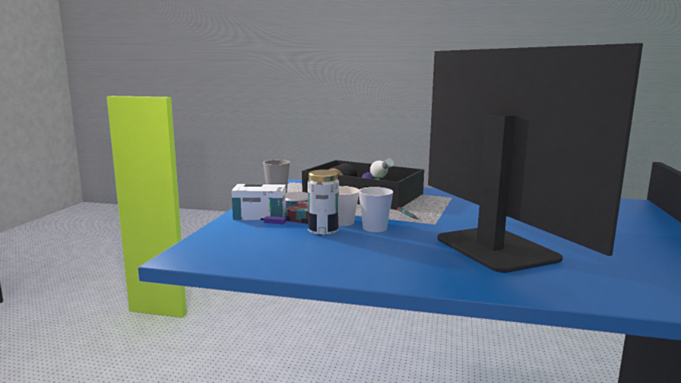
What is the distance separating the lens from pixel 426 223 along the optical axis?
4.038 ft

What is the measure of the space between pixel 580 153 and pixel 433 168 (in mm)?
439

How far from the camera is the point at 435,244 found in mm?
1086

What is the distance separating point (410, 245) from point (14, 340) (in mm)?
2208

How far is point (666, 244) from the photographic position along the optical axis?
1094 millimetres

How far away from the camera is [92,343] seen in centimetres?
236.5

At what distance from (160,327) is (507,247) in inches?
78.75

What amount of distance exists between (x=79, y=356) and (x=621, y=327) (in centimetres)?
223.5

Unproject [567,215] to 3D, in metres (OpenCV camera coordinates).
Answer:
(0.392, 0.041, 0.873)

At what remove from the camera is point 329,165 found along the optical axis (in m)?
1.588

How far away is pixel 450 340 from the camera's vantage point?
2410 mm

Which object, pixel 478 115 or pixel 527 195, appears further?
pixel 478 115

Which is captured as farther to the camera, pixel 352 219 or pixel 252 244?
pixel 352 219

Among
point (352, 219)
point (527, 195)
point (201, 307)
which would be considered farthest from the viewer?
point (201, 307)

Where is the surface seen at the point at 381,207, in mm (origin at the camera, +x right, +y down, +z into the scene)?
(93, 37, 1142)

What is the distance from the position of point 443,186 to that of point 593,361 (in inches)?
61.22

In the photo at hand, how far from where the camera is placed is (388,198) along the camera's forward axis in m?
1.142

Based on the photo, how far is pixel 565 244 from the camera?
109.1 cm

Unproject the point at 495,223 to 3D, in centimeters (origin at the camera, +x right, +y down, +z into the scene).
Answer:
(30.8, 6.4, 100.9)

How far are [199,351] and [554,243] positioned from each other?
1.748 m

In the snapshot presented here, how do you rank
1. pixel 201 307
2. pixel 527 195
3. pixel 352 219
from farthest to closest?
pixel 201 307, pixel 352 219, pixel 527 195

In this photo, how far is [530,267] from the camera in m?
0.957
